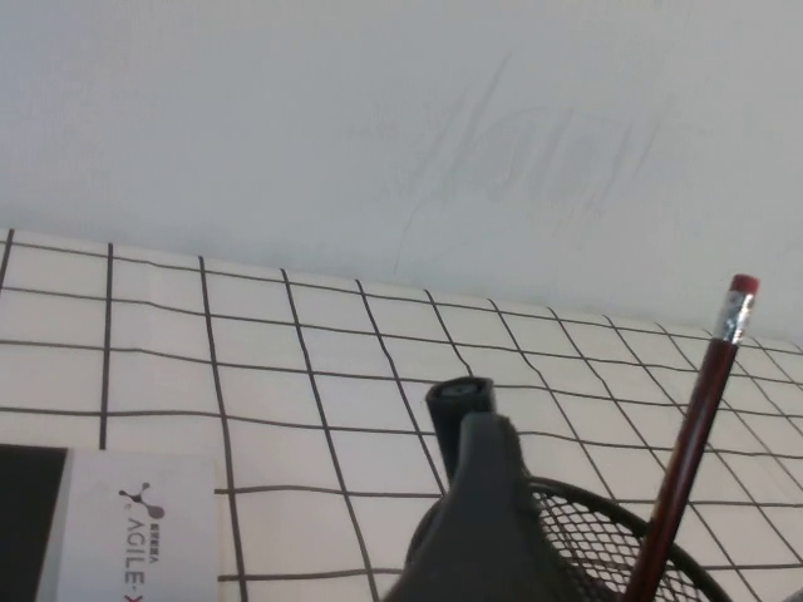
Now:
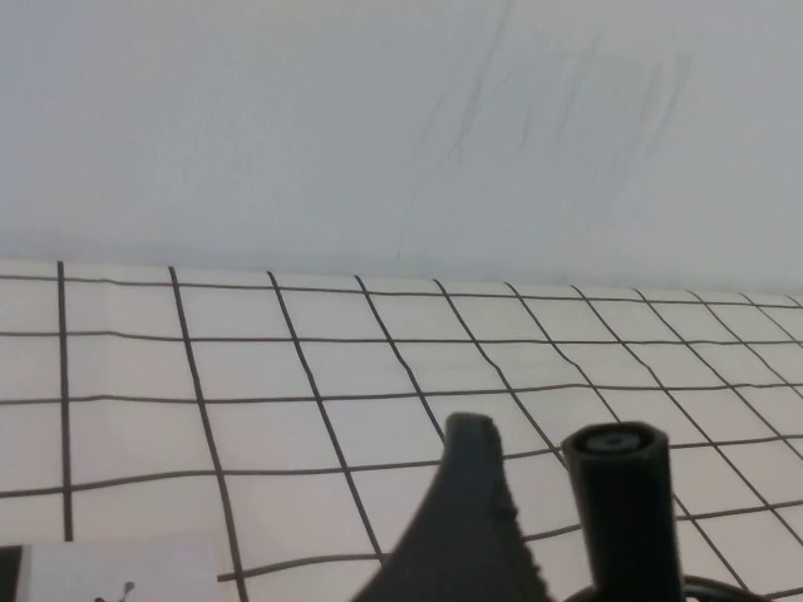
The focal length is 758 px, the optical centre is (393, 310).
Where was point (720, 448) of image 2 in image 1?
[655, 452]
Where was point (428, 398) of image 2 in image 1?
[403, 382]
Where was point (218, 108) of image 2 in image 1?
[252, 128]
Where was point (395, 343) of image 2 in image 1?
[382, 336]
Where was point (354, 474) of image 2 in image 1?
[332, 432]
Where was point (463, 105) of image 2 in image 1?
[459, 142]
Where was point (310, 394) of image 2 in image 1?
[304, 368]
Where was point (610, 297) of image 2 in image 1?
[581, 321]
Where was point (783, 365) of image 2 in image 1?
[732, 394]
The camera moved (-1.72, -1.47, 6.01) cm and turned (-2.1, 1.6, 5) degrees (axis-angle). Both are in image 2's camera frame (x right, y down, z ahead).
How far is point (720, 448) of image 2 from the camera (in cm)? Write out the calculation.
Match in image 1: (655, 452)
Lens distortion: small
With the camera's turn undone = (655, 452) rotated by (2.1, -1.6, -5) degrees = (640, 400)
Parallax in x = 640 − 720 = -80 px
Pixels from centre = 640 − 393 = 247 px
Depth = (focal length × move right − pixels from centre × move ahead) ÷ parallax = (758 × (-1.72) − 247 × 6.01) ÷ (-80) = (-1303.76 − 1484.47) ÷ (-80) = -2788.23 ÷ (-80) = 34.9 cm
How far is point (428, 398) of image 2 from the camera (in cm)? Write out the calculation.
Match in image 1: (403, 382)
Lens distortion: small
With the camera's turn undone = (403, 382) rotated by (2.1, -1.6, -5) degrees = (387, 354)
Parallax in y = 354 − 398 = -44 px
Pixels from centre = 354 − 310 = 44 px
Depth = (focal length × move down − pixels from centre × move ahead) ÷ parallax = (758 × (-1.47) − 44 × 6.01) ÷ (-44) = (-1114.26 − 264.44) ÷ (-44) = -1378.7 ÷ (-44) = 31.3 cm
